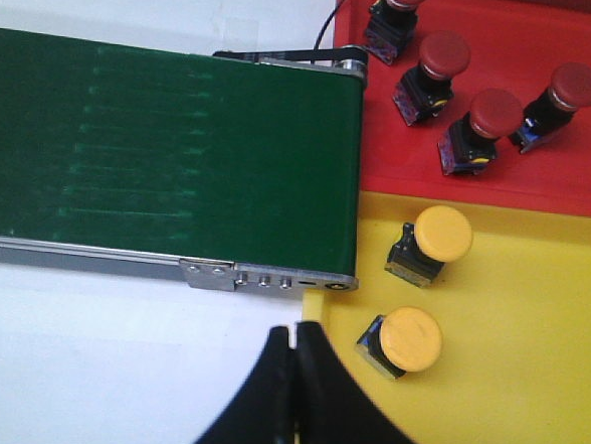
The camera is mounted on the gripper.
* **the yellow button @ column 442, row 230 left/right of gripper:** Right.
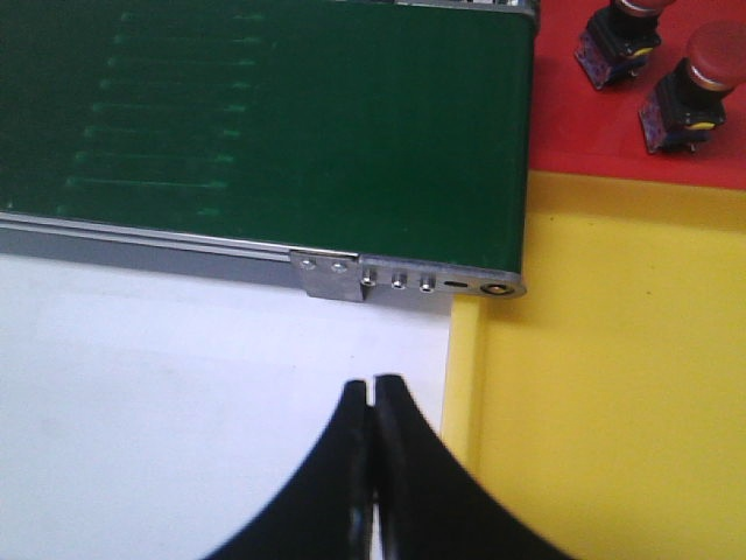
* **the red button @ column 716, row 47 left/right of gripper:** Right.
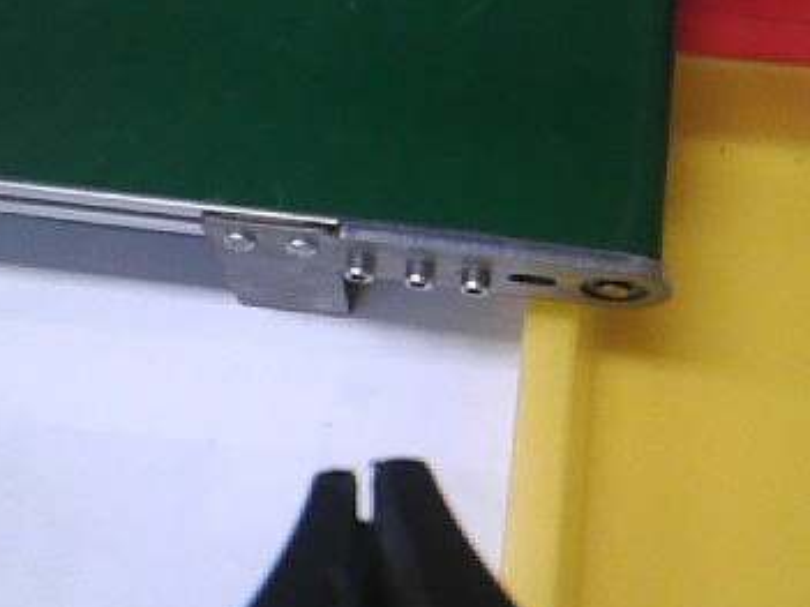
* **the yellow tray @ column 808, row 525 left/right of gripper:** Right.
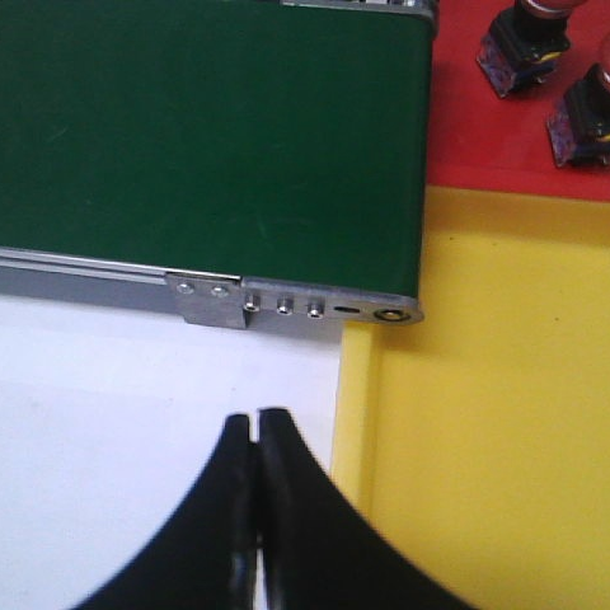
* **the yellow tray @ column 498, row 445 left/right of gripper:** Right.
